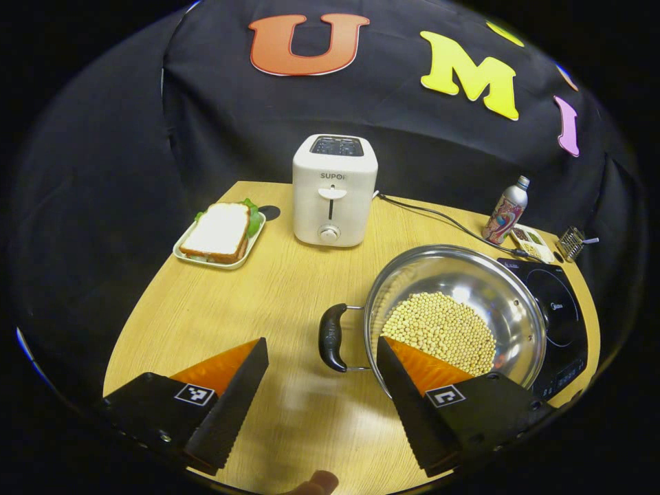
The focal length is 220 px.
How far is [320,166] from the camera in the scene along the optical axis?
25.6 cm

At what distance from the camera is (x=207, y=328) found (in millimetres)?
231

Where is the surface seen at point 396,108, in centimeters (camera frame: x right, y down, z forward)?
(15.8, -37.7, 41.2)

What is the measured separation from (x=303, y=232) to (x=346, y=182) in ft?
0.37

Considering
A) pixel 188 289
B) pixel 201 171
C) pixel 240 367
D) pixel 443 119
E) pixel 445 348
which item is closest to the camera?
pixel 240 367

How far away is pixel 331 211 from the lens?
297 millimetres

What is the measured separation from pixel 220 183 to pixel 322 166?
0.44m

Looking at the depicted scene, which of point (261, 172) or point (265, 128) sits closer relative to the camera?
point (265, 128)

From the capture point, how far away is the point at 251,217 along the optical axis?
355 millimetres

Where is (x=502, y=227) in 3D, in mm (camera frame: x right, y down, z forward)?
(374, -52, 368)

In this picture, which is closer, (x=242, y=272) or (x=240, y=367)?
(x=240, y=367)

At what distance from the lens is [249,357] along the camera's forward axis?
11.1 centimetres

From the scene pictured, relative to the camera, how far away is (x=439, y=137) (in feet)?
1.50

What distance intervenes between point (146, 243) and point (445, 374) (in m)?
0.71

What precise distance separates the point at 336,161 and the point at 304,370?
0.953 ft

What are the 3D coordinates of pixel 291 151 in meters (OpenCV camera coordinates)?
(-0.096, -0.277, 0.505)

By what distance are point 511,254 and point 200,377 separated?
0.58 metres

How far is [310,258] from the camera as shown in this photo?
1.106ft

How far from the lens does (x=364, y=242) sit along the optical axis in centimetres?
37.8

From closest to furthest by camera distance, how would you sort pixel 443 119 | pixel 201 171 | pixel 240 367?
pixel 240 367 → pixel 443 119 → pixel 201 171

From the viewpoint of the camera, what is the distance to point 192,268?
298 mm

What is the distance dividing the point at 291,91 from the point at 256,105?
94 mm

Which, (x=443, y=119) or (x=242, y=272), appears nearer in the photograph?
(x=242, y=272)
